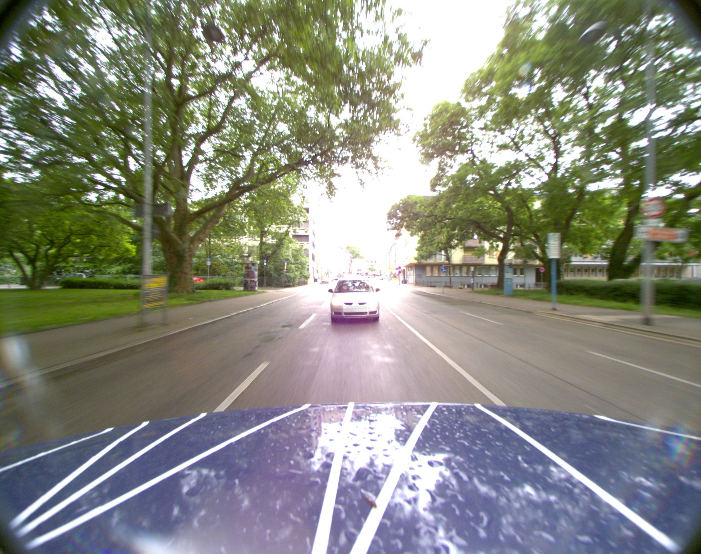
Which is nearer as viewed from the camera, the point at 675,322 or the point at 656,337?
the point at 656,337

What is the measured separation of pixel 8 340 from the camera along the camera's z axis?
575cm

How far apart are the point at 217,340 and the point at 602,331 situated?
11.8 metres

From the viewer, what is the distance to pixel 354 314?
7775 mm

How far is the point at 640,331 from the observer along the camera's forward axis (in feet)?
23.5

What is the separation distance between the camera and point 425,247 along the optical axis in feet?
104

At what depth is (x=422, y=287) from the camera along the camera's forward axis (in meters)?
34.5

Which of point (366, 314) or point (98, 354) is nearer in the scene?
point (98, 354)

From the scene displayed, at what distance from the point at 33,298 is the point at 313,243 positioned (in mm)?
47151

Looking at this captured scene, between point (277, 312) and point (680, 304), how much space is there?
59.9 feet

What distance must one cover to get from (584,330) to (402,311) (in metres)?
6.30

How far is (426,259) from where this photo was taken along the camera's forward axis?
3389 centimetres

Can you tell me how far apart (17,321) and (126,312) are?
99.5 inches

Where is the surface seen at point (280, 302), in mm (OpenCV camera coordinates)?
(-4686, 1505, 16191)

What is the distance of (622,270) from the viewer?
1768 cm

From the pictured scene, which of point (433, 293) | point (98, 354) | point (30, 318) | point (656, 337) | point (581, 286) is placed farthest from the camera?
point (433, 293)

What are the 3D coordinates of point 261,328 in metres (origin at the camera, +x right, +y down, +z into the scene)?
(-3.07, 1.64, 8.34)

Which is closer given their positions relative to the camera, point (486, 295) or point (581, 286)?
point (581, 286)

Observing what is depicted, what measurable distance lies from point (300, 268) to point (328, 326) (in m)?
35.5

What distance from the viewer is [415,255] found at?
41561mm

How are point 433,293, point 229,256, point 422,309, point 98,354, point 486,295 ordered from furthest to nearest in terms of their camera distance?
point 229,256
point 433,293
point 486,295
point 422,309
point 98,354

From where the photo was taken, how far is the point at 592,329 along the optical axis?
26.9ft

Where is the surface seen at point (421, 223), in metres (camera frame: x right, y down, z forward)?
(6.73, -5.44, 23.72)
